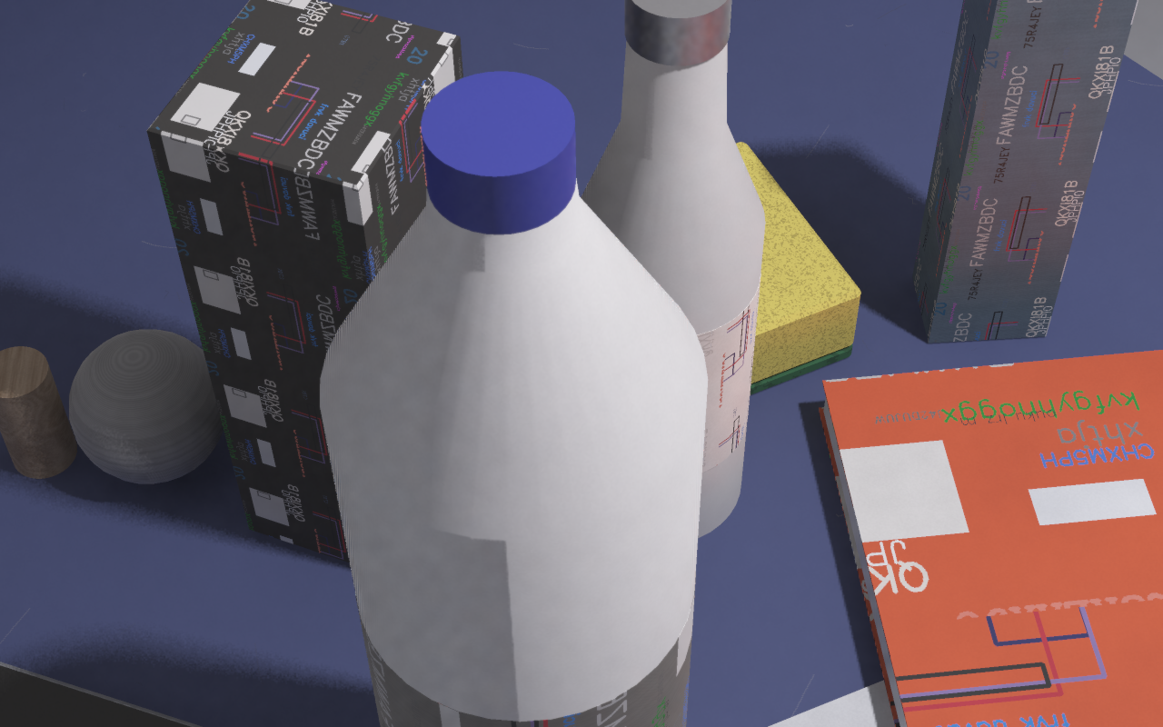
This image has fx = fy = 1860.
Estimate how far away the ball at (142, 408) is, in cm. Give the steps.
Physical span ≈ 5.5 cm
Edges: (123, 333), (161, 481)
Span in the image = √((161 - 123)² + (481 - 333)²) = 153 px
Depth = focal length × physical span / span in the image = 1860 × 5.5 / 153 = 66.9 cm
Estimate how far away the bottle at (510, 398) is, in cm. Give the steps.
Physical span ≈ 8.6 cm
Edges: (320, 398), (706, 398)
Span in the image = 706 - 320 = 386 px
Depth = focal length × physical span / span in the image = 1860 × 8.6 / 386 = 41.4 cm
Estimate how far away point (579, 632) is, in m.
0.427
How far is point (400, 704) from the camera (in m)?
0.475
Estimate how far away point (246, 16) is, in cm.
56.0
